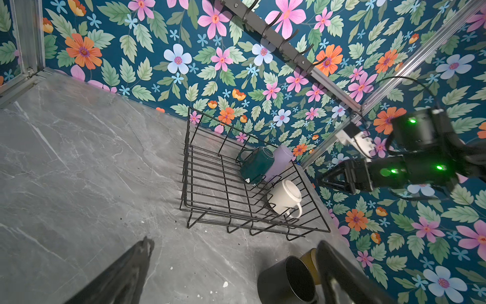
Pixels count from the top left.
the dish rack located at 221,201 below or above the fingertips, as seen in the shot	above
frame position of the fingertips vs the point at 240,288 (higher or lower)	higher
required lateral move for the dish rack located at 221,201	left
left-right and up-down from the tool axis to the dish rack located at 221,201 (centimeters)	left by 2.9, then down by 25.6
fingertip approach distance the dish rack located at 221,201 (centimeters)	33.2
